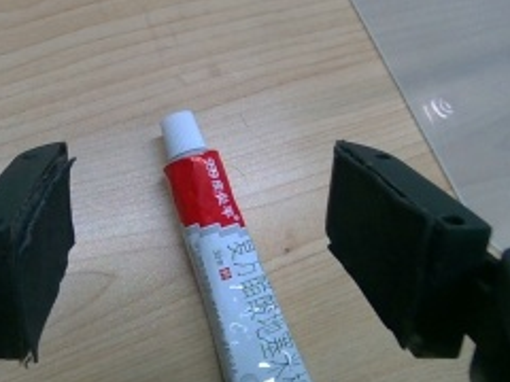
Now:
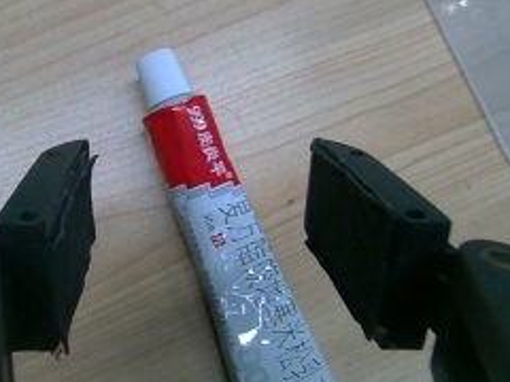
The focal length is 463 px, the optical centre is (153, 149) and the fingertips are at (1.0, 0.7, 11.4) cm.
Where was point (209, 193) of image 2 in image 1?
[219, 232]
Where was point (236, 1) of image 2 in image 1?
[244, 79]
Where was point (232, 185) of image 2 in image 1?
[238, 227]
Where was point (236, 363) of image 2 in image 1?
out of view
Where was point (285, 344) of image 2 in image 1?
[282, 375]
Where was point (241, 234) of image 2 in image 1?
[245, 270]
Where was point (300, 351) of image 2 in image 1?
out of view
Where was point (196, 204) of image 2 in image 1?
[207, 241]
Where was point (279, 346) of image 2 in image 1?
[277, 376]
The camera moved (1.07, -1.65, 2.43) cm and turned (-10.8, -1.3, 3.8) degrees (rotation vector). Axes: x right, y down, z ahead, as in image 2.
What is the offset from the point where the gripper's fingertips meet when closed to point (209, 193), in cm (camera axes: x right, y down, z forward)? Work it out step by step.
In image 1: (219, 232)
Lens distortion: small
Corrected for the turn = (219, 232) rotated by (10.8, 1.3, -3.8) degrees = (231, 139)
Parallax in y = 139 − 193 = -54 px
Pixels from centre = 139 − 149 = -10 px
Depth = (focal length × move down − pixels from centre × move ahead) / parallax = (463 × (-1.65) − (-10) × 2.43) / (-54) = (-763.95 − (-24.3)) / (-54) = -739.65 / (-54) = 13.7 cm
Right of the camera = (x − centre x) × depth / focal length = (209 − 153) × 13.7 / 463 = 1.7 cm
Down from the camera = (y − centre y) × depth / focal length = (193 − 149) × 13.7 / 463 = 1.3 cm
From the fingertips = (right, down, depth) − fingertips = (1.7, 1.3, 13.7) − (1.0, 0.7, 11.4) = (0.7, 0.6, 2.3) cm
Is that point where the fingertips would close? no
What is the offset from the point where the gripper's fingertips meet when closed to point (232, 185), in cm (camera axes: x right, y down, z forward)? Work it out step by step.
In image 1: (238, 227)
Lens distortion: small
Corrected for the turn = (238, 227) rotated by (10.8, 1.3, -3.8) degrees = (250, 133)
Parallax in y = 133 − 185 = -52 px
Pixels from centre = 133 − 149 = -16 px
Depth = (focal length × move down − pixels from centre × move ahead) / parallax = (463 × (-1.65) − (-16) × 2.43) / (-52) = (-763.95 − (-38.88)) / (-52) = -725.07 / (-52) = 13.9 cm
Right of the camera = (x − centre x) × depth / focal length = (232 − 153) × 13.9 / 463 = 2.4 cm
Down from the camera = (y − centre y) × depth / focal length = (185 − 149) × 13.9 / 463 = 1.1 cm
From the fingertips = (right, down, depth) − fingertips = (2.4, 1.1, 13.9) − (1.0, 0.7, 11.4) = (1.4, 0.4, 2.5) cm
Is that point where the fingertips would close? no
